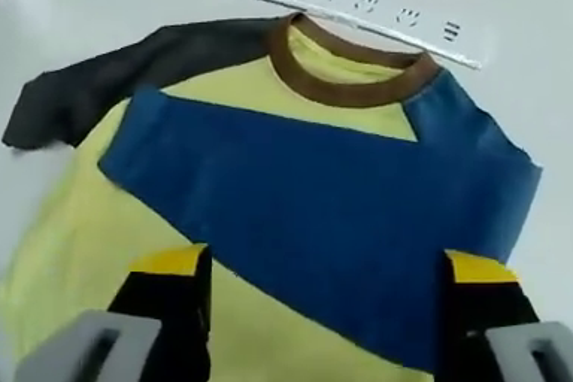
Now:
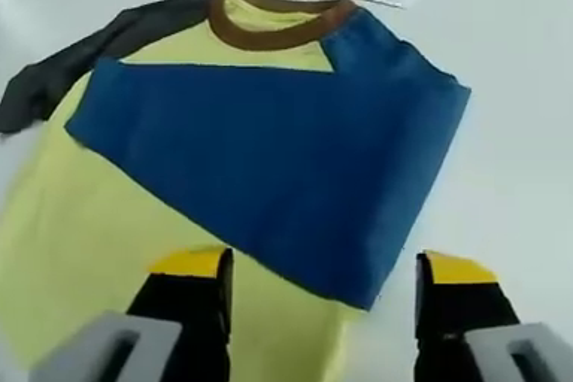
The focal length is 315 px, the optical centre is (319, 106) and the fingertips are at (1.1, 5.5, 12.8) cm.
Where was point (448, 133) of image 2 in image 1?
[522, 215]
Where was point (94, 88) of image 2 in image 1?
[133, 122]
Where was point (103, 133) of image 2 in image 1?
[145, 177]
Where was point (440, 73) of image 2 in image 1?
[517, 150]
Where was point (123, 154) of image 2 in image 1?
[169, 204]
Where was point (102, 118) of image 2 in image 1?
[143, 160]
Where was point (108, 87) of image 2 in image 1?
[150, 122]
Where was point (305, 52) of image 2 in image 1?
[384, 115]
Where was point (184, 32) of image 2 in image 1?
[240, 67]
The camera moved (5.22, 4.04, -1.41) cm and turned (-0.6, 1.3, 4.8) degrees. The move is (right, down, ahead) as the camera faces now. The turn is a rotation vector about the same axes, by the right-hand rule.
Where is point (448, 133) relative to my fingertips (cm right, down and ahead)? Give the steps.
In image 1: (522, 215)
Lens distortion: too large to triangulate
Depth by eye ~ 18.1 cm
Right of the camera ~ 7.9 cm
Down from the camera ~ 1.7 cm
Offset = (right, down, depth) - fingertips = (7.9, 1.7, 18.1) - (1.1, 5.5, 12.8) = (6.8, -3.8, 5.3) cm
Between the fingers? no
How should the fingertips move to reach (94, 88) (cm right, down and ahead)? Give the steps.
In image 1: (133, 122)
Lens distortion: too large to triangulate
Depth by eye ~ 24.2 cm
Right of the camera ~ -21.3 cm
Down from the camera ~ -1.7 cm
Offset = (right, down, depth) - fingertips = (-21.3, -1.7, 24.2) - (1.1, 5.5, 12.8) = (-22.4, -7.2, 11.4) cm
Between the fingers? no
